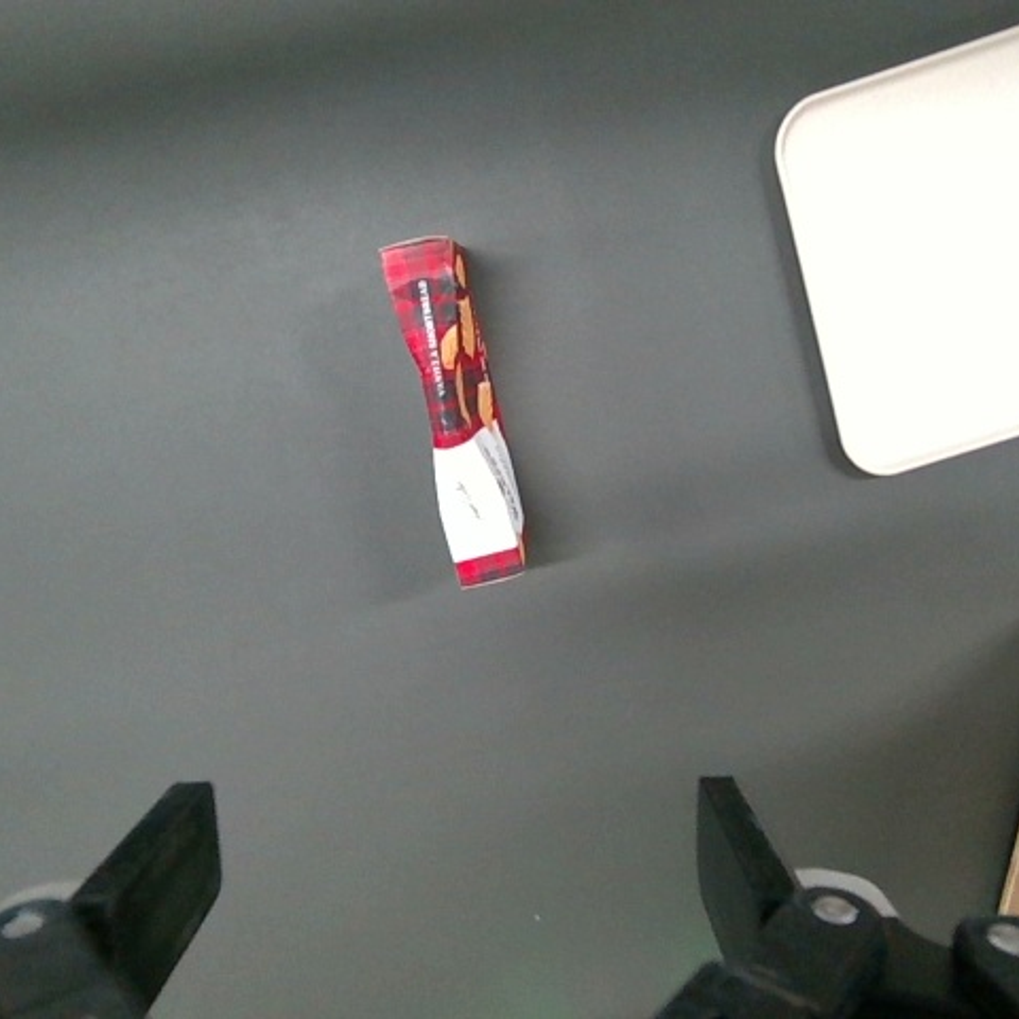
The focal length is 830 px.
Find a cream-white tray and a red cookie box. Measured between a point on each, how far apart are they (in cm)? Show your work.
Cream-white tray: pixel (1015, 236), depth ≈ 56.2 cm
Red cookie box: pixel (455, 406), depth ≈ 50.2 cm
Offset in the image plane ≈ 40.1 cm
Depth offset = 56.2 - 50.2 = 6.0 cm
Straight-line distance = sqrt(offset in the image plane^2 + depth offset^2) = sqrt(40.1^2 + 6.0^2) = 40.5 cm
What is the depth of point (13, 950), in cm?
9.8
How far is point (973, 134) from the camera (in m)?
0.547
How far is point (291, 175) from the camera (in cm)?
55.1
